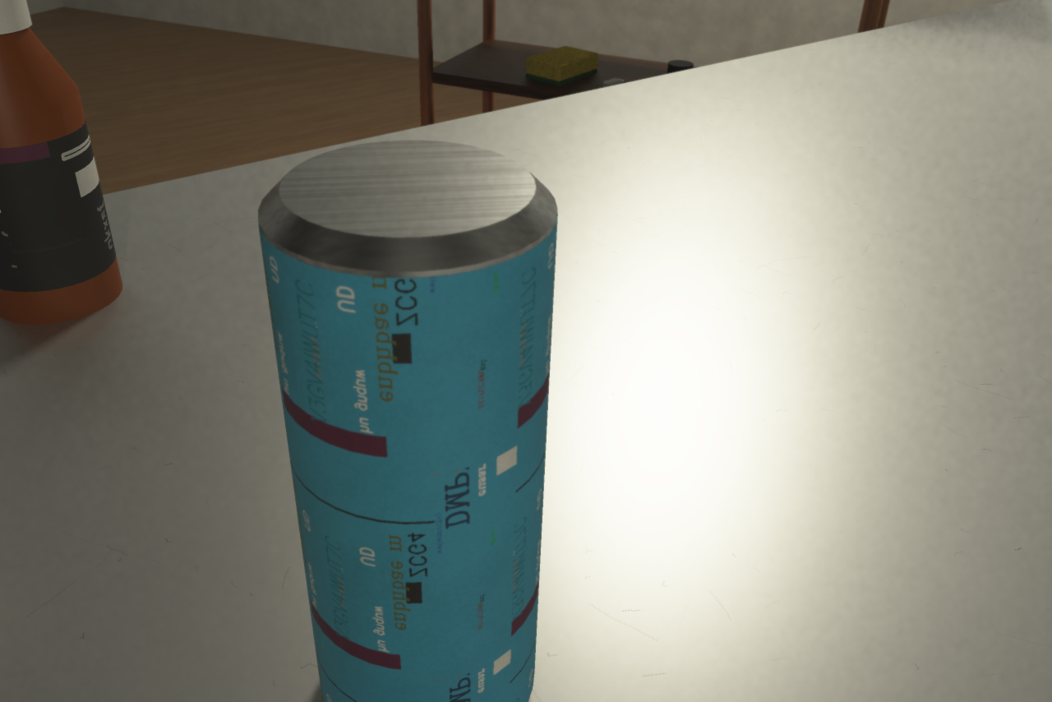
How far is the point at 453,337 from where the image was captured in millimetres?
153

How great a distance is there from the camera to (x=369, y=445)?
0.163m

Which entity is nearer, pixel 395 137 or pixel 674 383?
pixel 674 383

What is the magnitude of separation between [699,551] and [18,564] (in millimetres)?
197

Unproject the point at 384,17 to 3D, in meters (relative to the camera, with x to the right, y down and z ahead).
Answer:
(-0.454, -1.068, 2.981)

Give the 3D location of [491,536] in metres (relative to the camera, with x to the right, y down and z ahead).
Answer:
(-0.007, 0.036, 0.181)

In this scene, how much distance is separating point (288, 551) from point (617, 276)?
0.697ft

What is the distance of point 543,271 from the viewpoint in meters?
0.162

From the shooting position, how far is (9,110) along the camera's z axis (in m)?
0.334

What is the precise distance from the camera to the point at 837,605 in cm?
26.2

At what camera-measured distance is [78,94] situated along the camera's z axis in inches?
14.18

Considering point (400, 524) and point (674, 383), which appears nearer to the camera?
point (400, 524)

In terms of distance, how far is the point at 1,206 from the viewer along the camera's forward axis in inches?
13.78

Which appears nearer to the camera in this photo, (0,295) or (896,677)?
(896,677)

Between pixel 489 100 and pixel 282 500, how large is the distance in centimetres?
138.7

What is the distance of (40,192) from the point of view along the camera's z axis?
0.352 m

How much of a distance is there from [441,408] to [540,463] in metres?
0.036
